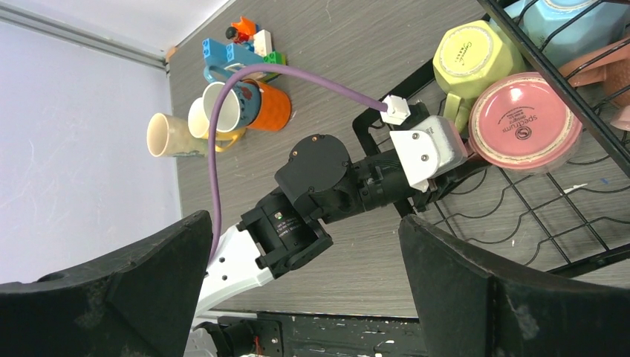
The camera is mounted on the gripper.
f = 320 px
For a narrow frame that holds only half the photo, right or left, which half should go in so the orange ceramic mug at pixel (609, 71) is excluded? -> left
With 12 o'clock as straight ahead, which is closer to the direction of the orange ceramic mug for a viewer in front of the camera looking back at it: 3 o'clock or 9 o'clock? -> 9 o'clock
